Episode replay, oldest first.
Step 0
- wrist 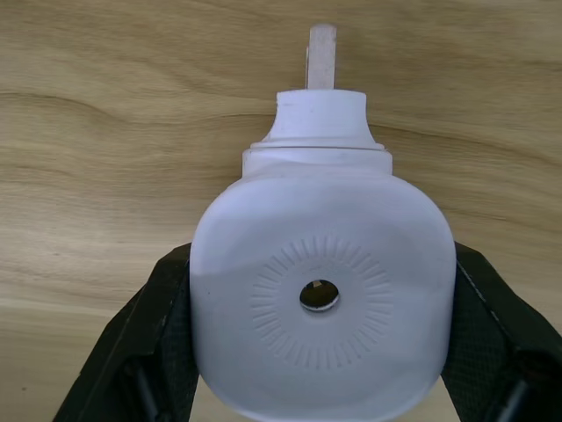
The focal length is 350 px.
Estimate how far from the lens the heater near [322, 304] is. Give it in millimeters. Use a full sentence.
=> The estimated depth of the heater near [322, 304] from the camera is 76mm.
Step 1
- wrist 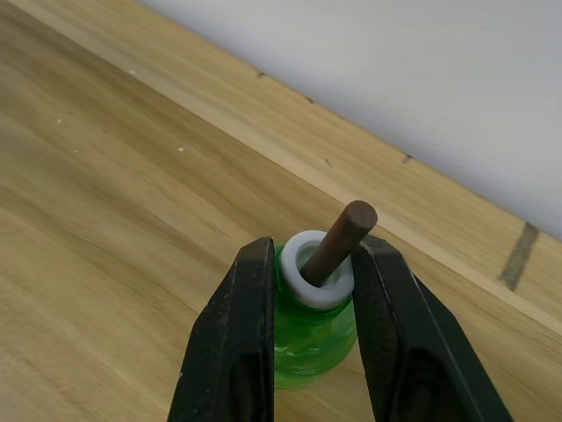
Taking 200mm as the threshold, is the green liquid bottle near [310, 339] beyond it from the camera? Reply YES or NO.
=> NO
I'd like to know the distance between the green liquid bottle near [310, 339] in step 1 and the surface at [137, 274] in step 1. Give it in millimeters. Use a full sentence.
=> The surface at [137, 274] in step 1 lies at a distance from the green liquid bottle near [310, 339] in step 1 of about 73mm.
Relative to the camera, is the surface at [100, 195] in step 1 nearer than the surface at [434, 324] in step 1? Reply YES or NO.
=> NO
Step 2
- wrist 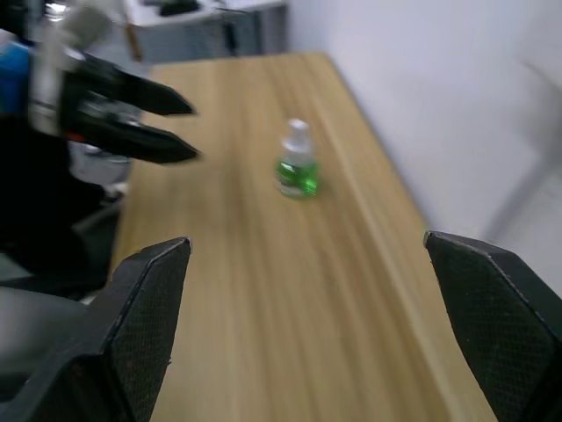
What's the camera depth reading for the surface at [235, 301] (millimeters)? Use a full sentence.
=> Looking through the camera, the surface at [235, 301] is about 272mm away.
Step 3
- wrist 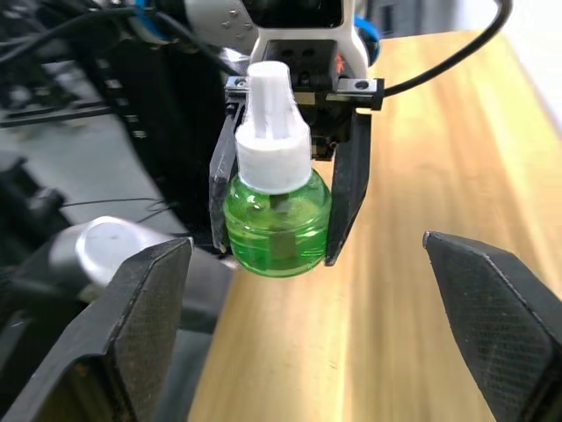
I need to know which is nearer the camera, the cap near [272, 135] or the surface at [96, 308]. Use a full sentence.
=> Comparing how far the cap near [272, 135] and the surface at [96, 308] are from the camera, the nearer is the surface at [96, 308].
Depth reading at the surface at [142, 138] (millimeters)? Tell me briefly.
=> Measured from the camera, the surface at [142, 138] is 823mm away.
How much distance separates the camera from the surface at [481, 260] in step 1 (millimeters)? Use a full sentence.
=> The surface at [481, 260] in step 1 is at a depth of 163mm.
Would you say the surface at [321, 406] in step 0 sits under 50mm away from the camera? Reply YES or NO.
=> NO
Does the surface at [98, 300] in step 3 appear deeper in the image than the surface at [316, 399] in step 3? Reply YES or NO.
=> NO
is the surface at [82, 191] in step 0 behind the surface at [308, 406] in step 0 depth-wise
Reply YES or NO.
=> YES
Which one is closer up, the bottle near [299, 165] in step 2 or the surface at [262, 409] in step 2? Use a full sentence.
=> Between the bottle near [299, 165] in step 2 and the surface at [262, 409] in step 2, the one that comes first in depth is the surface at [262, 409] in step 2.
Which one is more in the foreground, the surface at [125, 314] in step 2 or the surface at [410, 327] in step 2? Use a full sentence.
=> When the surface at [125, 314] in step 2 and the surface at [410, 327] in step 2 are compared by distance to the camera, the closer is the surface at [125, 314] in step 2.
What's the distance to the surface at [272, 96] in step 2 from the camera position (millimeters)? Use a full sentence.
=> The camera is separated from the surface at [272, 96] in step 2 by 461mm.
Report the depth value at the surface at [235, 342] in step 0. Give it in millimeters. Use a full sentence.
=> The surface at [235, 342] in step 0 has a depth from the camera of 72mm.
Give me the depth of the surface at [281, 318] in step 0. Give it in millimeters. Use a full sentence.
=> The distance from the camera to the surface at [281, 318] in step 0 is 72mm.
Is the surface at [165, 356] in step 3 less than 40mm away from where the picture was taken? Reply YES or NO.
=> NO
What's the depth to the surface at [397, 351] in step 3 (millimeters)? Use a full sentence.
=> In camera coordinates, the surface at [397, 351] in step 3 has a depth of 221mm.
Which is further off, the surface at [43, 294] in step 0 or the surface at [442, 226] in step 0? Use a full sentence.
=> When the surface at [43, 294] in step 0 and the surface at [442, 226] in step 0 are compared by camera distance, the farther is the surface at [43, 294] in step 0.
